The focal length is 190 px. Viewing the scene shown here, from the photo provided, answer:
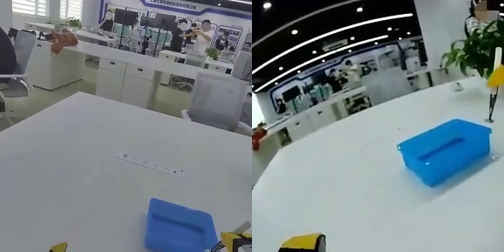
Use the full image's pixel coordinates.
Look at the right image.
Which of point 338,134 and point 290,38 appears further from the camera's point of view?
point 290,38

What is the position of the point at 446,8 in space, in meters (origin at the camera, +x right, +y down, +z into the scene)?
(1.012, -2.095, 2.570)

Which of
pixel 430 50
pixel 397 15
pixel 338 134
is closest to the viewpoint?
pixel 338 134

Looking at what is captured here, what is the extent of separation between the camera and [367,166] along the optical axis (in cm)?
46.6

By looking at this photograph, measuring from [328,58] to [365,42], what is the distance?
117.1cm

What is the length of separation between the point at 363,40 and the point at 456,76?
3.301 m

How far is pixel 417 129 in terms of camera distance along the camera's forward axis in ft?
1.894

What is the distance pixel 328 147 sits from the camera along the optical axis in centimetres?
72.7

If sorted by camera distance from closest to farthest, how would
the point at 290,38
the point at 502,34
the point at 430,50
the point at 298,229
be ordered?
the point at 298,229
the point at 502,34
the point at 430,50
the point at 290,38

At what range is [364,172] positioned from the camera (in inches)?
17.43

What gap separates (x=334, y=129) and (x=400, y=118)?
16.01 inches

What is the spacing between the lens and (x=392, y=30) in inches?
190.47

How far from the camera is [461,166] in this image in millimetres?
310

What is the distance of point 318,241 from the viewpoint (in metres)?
0.088

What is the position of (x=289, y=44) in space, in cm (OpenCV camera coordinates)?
(-244.1, -210.2, 408.2)

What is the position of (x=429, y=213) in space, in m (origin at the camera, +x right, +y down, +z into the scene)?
(0.074, 0.133, 0.250)

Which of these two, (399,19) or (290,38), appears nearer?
(290,38)

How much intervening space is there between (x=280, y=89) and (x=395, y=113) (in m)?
5.492

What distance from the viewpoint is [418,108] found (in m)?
0.807

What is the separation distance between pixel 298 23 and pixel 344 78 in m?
2.244

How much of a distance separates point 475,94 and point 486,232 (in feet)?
2.344

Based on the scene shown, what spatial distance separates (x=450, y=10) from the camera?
2.550 meters

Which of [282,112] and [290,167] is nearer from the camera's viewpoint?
[290,167]
